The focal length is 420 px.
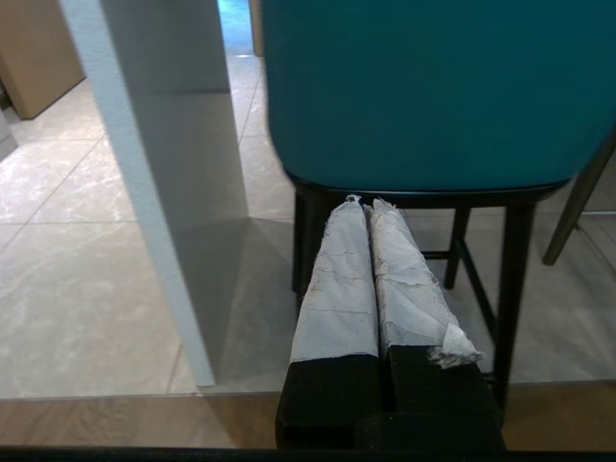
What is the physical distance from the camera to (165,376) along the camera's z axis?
3.081 feet

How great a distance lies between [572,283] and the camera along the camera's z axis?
1.120 m

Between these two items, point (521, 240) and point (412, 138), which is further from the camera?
point (521, 240)

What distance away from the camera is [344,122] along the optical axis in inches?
15.98

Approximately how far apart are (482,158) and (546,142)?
6.5 cm

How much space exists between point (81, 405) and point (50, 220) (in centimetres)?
76.0

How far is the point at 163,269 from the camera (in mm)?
684

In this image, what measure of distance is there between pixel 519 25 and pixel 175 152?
505mm

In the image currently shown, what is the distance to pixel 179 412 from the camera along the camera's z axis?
871mm

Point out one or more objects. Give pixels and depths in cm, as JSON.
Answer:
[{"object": "teal stool", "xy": [448, 90], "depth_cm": 37.1}]

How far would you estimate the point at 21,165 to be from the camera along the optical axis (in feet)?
5.614

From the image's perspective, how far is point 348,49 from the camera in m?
0.351

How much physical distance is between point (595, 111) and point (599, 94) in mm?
19

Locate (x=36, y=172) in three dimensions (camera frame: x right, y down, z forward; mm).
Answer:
(-1061, -227, 1665)

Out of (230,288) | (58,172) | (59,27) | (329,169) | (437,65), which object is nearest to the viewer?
(437,65)

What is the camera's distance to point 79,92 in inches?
93.07

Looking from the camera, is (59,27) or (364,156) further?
(59,27)

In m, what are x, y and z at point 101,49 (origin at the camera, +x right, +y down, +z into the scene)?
(-0.224, -0.198, 0.461)
